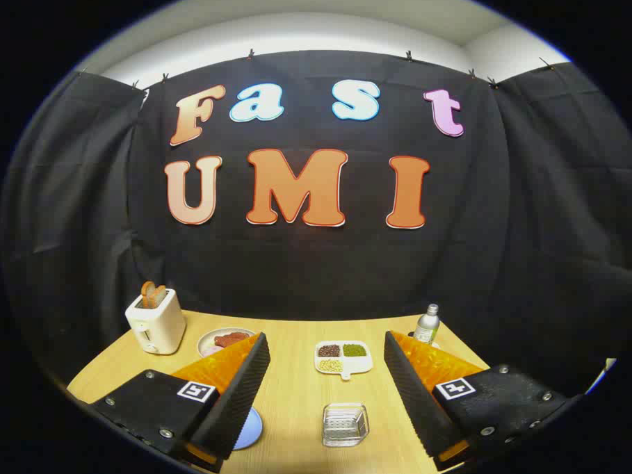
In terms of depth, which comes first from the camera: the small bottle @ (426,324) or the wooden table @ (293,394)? The wooden table is the nearer one.
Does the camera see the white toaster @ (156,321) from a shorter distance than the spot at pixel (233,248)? Yes.
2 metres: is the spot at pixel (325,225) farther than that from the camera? No.
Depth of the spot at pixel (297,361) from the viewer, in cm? 53.8 centimetres from the camera.
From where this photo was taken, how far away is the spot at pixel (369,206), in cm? 80.9 centimetres or so.
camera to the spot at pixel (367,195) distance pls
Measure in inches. I'd say 31.7 inches.
